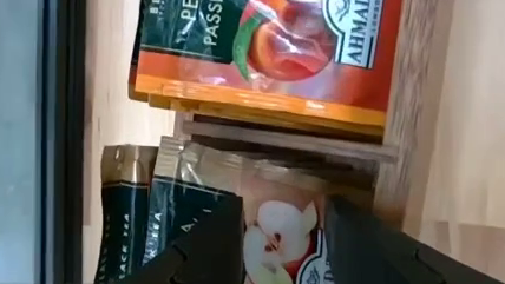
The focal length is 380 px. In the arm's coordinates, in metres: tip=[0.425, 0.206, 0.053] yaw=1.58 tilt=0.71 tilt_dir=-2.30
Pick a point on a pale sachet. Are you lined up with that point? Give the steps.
Pale sachet: pixel (283, 240)
Where the gripper would land if lowered vertically: (286, 215)
Offset right in the image ≈ 0.004 m
Offset up in the image ≈ -0.006 m
Image right, in the arm's axes = (cos(yaw), sin(yaw)) = (cos(1.58), sin(1.58)) = (-0.009, 1.000)
Image up, in the arm's axes = (-sin(yaw), cos(yaw)) = (-1.000, -0.009)
Move = offset right × image right + offset up × image up = 0.004 × (-0.009, 1.000) + (-0.006) × (-1.000, -0.009) = (0.006, 0.004) m
New position = tip + move = (0.425, 0.206) + (0.006, 0.004) = (0.431, 0.210) m
Distance to move = √(0.006² + 0.004²) = 0.007 m
Lined up (within 0.02 m)? 0.007 < 0.02, so yes
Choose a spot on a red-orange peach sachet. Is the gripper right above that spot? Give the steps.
Red-orange peach sachet: pixel (273, 14)
Where the gripper would land if lowered vertically: (286, 215)
Offset right in the image ≈ 0.004 m
Offset up in the image ≈ 0.053 m
Image right, in the arm's axes = (cos(yaw), sin(yaw)) = (cos(1.58), sin(1.58)) = (-0.009, 1.000)
Image up, in the arm's axes = (-sin(yaw), cos(yaw)) = (-1.000, -0.009)
Move = offset right × image right + offset up × image up = 0.004 × (-0.009, 1.000) + 0.053 × (-1.000, -0.009) = (-0.053, 0.004) m
New position = tip + move = (0.425, 0.206) + (-0.053, 0.004) = (0.372, 0.210) m
Distance to move = √((-0.053)² + 0.004²) = 0.053 m
Lined up (within 0.02 m)? 0.053 ≥ 0.02, so no
